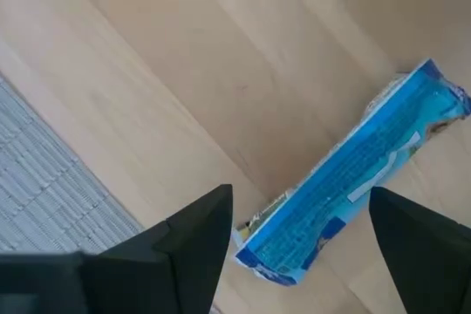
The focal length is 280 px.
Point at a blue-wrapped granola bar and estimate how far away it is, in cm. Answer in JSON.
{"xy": [355, 174], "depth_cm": 11.0}
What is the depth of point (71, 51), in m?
0.14
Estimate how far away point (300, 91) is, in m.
0.14
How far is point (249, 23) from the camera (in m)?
0.13
